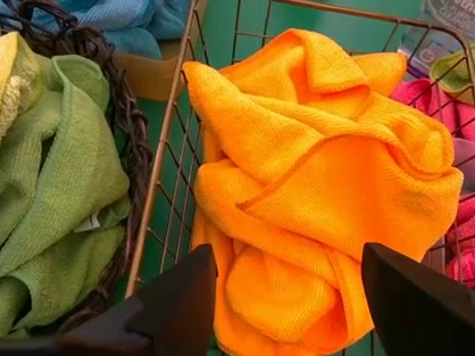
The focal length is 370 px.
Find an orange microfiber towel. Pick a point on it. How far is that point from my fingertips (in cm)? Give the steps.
Where the fingertips would meet: pixel (287, 266), depth ~ 10.9 cm
Orange microfiber towel: pixel (330, 176), depth ~ 21.9 cm
Ahead = object depth - fingertip depth = 21.9 - 10.9 = 11.0 cm
Right of the fingertips ~ 3.6 cm
Down from the fingertips ~ -3.4 cm
Total distance = sqrt(ahead**2 + right**2 + down**2) = sqrt(11.0**2 + 3.6**2 + (-3.4)**2) = 12.1 cm
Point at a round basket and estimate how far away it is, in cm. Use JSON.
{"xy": [77, 40], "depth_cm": 27.5}
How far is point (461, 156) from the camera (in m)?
0.345
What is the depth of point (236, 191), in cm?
24.9
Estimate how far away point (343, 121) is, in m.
0.249
